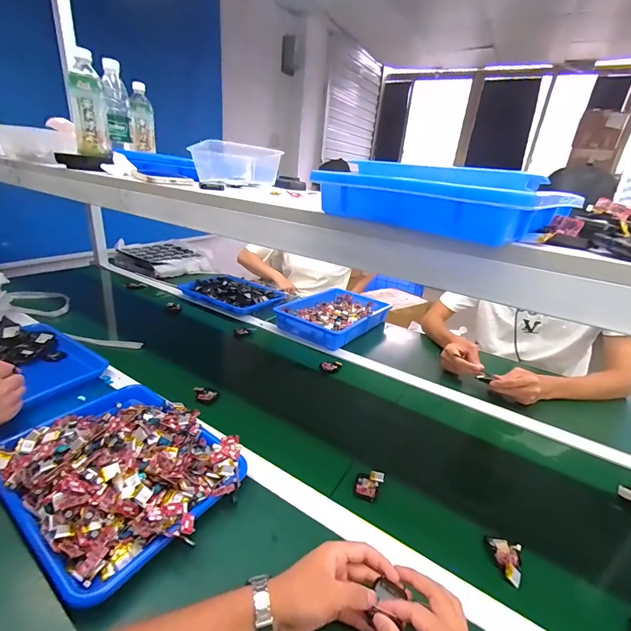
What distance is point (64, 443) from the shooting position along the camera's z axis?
516 mm

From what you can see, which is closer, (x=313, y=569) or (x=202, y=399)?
(x=313, y=569)

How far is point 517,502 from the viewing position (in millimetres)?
1055

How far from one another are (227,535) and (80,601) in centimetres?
16.9

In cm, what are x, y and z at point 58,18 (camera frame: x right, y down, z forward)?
(-75.5, -87.5, 100.4)

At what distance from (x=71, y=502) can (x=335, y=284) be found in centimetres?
119.1

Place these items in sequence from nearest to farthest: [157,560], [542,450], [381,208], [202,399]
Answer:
[381,208]
[157,560]
[202,399]
[542,450]

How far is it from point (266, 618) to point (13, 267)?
1840mm

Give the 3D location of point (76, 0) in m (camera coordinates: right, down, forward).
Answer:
(-0.763, -1.004, 1.089)

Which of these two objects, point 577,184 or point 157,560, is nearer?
point 157,560

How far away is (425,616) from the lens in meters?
0.32

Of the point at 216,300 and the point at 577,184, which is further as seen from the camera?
the point at 216,300

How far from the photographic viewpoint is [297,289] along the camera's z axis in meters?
1.47

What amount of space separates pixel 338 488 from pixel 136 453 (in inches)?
12.06

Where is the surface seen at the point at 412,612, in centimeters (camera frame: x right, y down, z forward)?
(9.3, 28.6, 32.9)

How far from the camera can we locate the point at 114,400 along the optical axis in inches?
25.05

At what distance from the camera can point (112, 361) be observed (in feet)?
2.75

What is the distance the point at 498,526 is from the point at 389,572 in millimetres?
928

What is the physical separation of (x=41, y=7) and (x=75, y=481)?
2.48m

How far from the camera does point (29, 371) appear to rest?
2.356ft

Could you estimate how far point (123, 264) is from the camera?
140.6 centimetres

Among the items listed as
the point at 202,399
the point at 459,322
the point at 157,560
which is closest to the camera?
the point at 157,560

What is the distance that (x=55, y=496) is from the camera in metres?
0.44
